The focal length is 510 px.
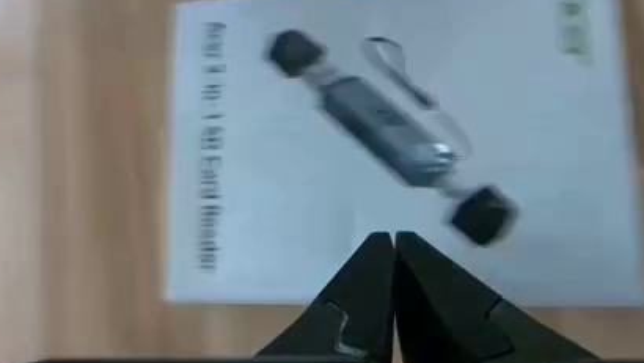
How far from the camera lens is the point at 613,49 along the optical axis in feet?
0.385

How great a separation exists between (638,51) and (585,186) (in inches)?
1.50

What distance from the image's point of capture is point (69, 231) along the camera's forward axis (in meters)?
0.157

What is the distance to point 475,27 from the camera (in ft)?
0.417

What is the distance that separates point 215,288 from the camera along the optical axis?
5.50 inches

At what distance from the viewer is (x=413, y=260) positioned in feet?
0.290

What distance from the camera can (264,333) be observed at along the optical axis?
0.451 feet

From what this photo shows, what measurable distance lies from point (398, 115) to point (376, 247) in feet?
0.155

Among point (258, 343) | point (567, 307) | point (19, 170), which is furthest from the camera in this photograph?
point (19, 170)

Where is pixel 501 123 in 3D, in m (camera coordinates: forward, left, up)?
(0.122, -0.044, 0.014)

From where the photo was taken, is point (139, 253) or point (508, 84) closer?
point (508, 84)

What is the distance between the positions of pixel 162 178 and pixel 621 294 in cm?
12.4

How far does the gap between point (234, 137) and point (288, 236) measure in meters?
0.032

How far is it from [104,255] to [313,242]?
6.4cm

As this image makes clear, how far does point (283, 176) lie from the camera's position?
0.140 metres

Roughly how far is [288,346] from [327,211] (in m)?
0.076

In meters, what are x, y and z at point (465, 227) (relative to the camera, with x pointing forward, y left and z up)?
(0.121, -0.035, -0.011)

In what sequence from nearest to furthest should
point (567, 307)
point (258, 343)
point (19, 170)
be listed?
point (567, 307) → point (258, 343) → point (19, 170)

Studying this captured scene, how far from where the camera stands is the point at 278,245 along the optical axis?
0.137 m

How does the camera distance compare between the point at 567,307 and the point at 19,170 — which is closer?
the point at 567,307

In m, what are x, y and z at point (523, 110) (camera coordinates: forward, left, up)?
(0.120, -0.049, 0.017)

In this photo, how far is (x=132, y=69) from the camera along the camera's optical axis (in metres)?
0.159
